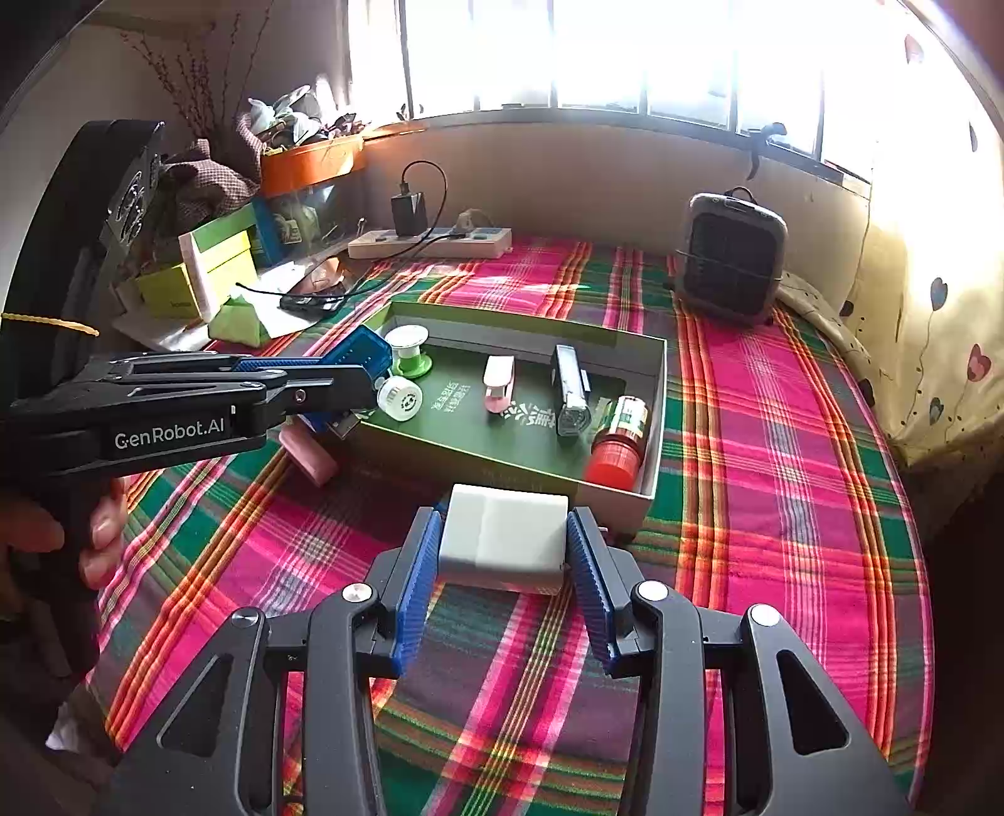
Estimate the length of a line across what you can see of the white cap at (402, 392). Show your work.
Physical span ≈ 2.8 cm
Edge pixels: (391, 416), (409, 379)
Apparent span = sqrt((409 - 391)^2 + (416 - 379)^2) = 41 px
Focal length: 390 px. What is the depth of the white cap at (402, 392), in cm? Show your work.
Depth = focal length * physical span / apparent span = 390 * 2.8 / 41 = 26.6 cm
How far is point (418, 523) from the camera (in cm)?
10.8
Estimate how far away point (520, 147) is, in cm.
51.5
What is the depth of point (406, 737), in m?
0.123
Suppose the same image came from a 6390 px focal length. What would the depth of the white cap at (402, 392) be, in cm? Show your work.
Depth = focal length * physical span / apparent span = 6390 * 2.8 / 41 = 436.4 cm
